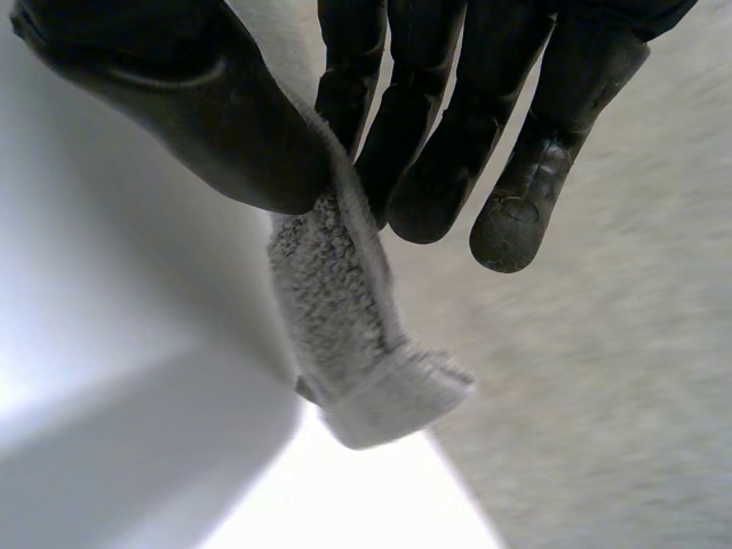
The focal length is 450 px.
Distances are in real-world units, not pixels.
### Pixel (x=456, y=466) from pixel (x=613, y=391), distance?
Best guess: 24.1 cm.

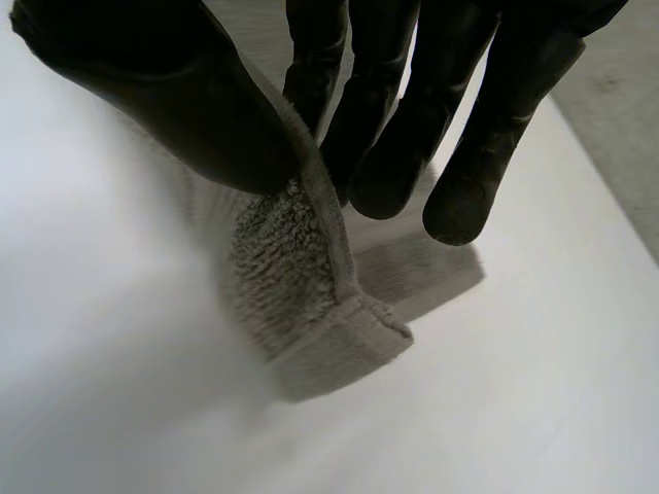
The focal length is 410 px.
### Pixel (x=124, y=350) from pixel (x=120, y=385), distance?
Best guess: 1.8 cm.

